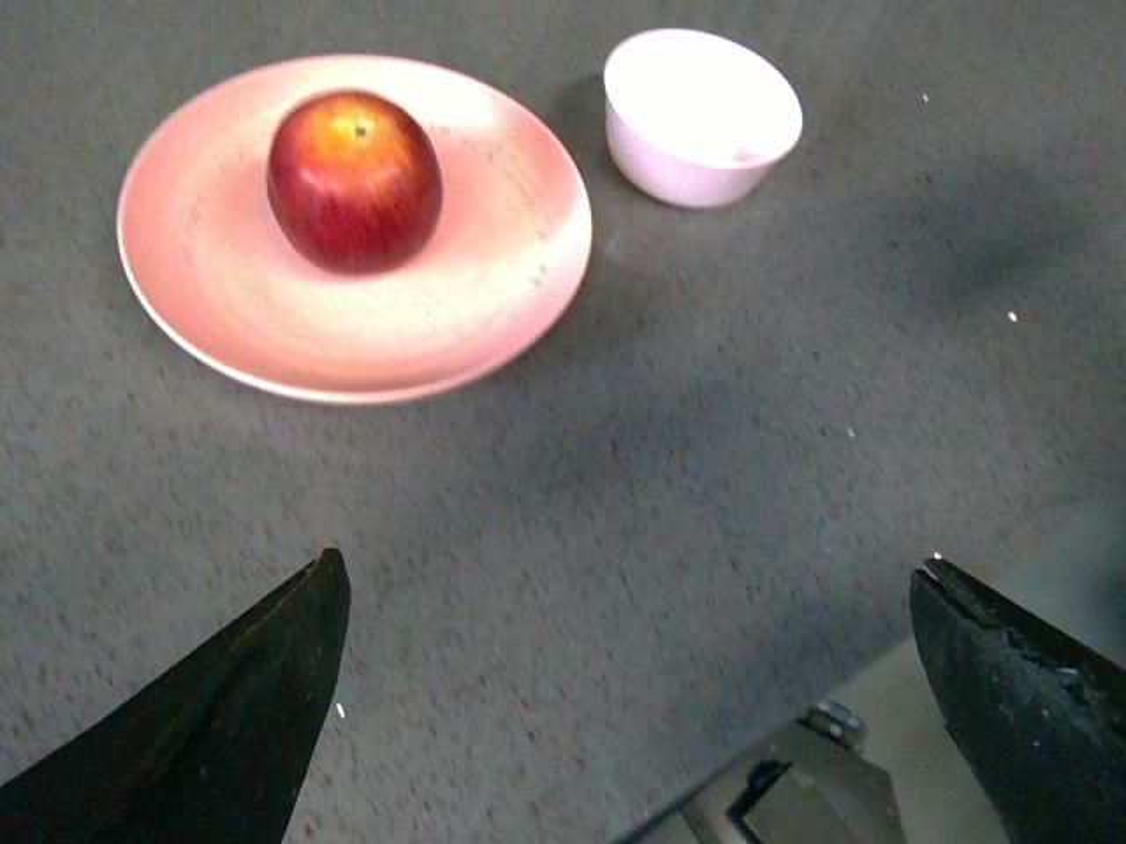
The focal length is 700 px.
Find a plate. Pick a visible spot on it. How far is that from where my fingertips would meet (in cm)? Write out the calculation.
Where the fingertips would meet: at (623, 580), depth ≈ 10.2 cm
Plate: at (294, 329), depth ≈ 33.1 cm
Ahead = object depth - fingertip depth = 33.1 - 10.2 = 22.9 cm
Right of the fingertips ≈ -13.5 cm
Down from the fingertips ≈ -7.0 cm
Distance = sqrt(ahead^2 + right^2 + down^2) = sqrt(22.9^2 + (-13.5)^2 + (-7.0)^2) = 27.5 cm
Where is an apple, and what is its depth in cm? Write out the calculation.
Position in the image: (354, 174)
Opposite edges: (355, 90), (355, 271)
Span in the image = 271 - 90 = 181 px
Physical span ≈ 7.9 cm
Depth = focal length * physical span / span in the image = 700 * 7.9 / 181 = 30.6 cm
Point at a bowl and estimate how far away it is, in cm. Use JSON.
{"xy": [701, 113], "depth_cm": 45.6}
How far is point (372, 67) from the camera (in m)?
0.397
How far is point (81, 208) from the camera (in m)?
0.349
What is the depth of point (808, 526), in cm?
32.7
